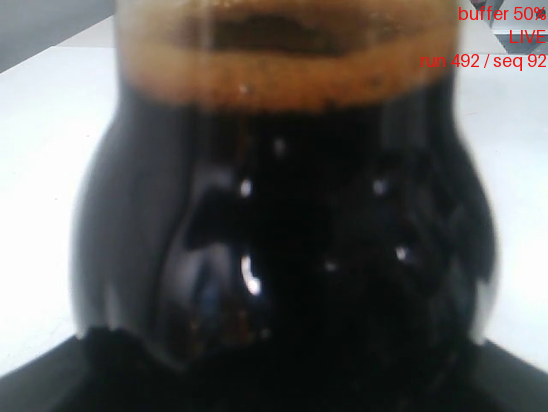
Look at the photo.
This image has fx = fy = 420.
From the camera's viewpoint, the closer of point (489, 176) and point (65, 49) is point (489, 176).
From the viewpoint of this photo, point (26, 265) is 27.7 cm away.
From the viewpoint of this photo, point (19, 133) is 42.6 cm away.
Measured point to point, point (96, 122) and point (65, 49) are 28.7 cm apart.
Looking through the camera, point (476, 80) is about 47.5 cm away.
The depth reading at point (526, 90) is 44.8 cm.
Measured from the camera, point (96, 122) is 43.4 cm away.
